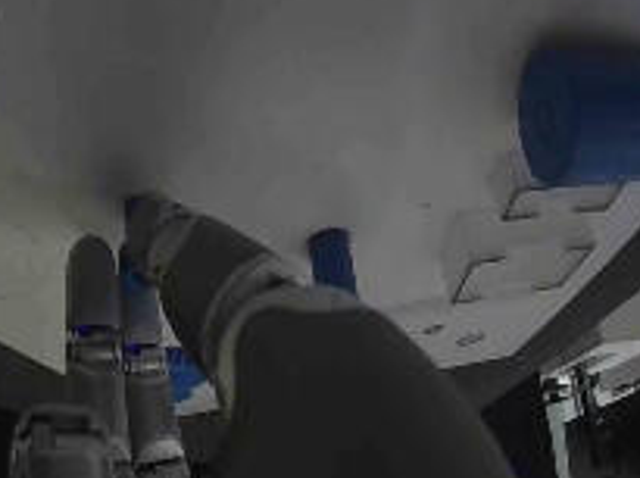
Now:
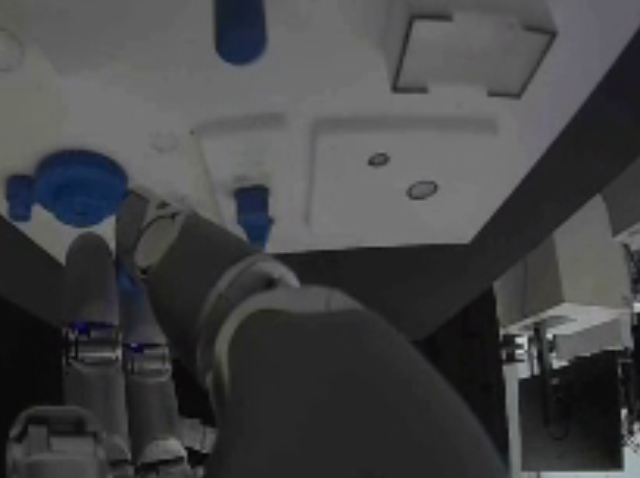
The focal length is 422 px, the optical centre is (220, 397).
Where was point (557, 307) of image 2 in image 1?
[597, 348]
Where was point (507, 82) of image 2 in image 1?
[550, 278]
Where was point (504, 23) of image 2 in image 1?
[550, 249]
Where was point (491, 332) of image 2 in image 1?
[535, 385]
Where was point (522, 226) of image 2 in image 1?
[561, 334]
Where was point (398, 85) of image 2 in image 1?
[456, 301]
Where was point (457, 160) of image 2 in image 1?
[502, 315]
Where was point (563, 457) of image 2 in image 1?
out of view
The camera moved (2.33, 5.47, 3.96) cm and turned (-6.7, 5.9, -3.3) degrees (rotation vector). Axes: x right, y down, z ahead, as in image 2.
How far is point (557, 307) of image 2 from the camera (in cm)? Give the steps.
Match in image 1: (597, 348)
Lens distortion: too large to triangulate
Depth by eye ≈ 121.4 cm
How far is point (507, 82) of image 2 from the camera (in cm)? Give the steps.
Match in image 1: (550, 278)
Lens distortion: too large to triangulate
Depth by eye ≈ 14.5 cm
